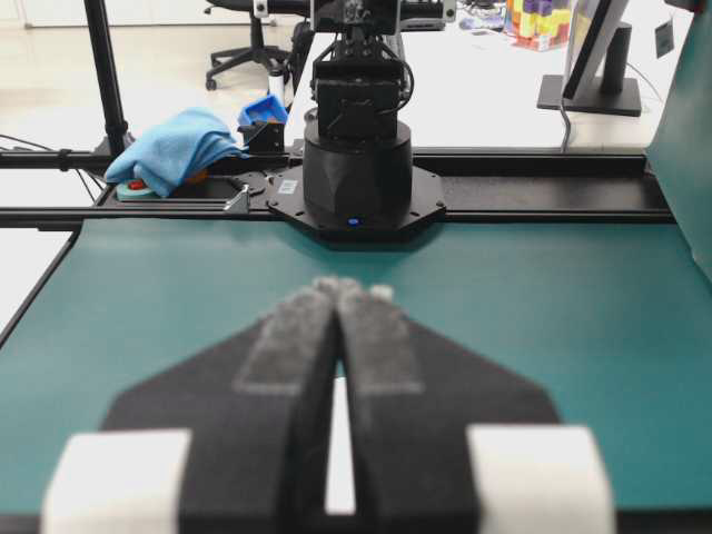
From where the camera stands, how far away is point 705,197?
28.36 inches

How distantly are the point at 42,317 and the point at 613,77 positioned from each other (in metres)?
1.103

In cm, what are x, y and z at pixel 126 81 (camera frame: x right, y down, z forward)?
(-123.9, -107.8, 397.6)

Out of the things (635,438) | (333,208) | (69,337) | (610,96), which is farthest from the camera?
(610,96)

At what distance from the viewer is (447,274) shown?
731 mm

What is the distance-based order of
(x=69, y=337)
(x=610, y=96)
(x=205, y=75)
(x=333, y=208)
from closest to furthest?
(x=69, y=337), (x=333, y=208), (x=610, y=96), (x=205, y=75)

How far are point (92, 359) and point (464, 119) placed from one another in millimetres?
780

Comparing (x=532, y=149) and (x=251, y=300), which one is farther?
(x=532, y=149)

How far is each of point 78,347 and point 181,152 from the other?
320 mm

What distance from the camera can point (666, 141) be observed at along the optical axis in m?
0.824

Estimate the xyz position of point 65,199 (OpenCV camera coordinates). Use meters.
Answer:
(-0.364, -0.099, 0.920)

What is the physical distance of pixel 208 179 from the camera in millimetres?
913

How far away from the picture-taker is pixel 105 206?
0.848m

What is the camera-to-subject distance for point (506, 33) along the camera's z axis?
5.664 ft

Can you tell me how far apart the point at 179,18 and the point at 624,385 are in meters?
4.792

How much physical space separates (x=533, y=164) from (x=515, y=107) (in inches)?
14.19

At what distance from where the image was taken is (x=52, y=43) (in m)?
4.774

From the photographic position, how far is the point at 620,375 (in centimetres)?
59.6

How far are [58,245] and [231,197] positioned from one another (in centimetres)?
20.2

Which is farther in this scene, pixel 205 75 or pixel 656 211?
pixel 205 75

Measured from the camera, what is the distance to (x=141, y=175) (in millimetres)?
838

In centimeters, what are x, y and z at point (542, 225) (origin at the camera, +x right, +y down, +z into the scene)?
(21.7, -6.0, 82.3)

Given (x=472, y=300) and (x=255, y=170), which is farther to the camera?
(x=255, y=170)
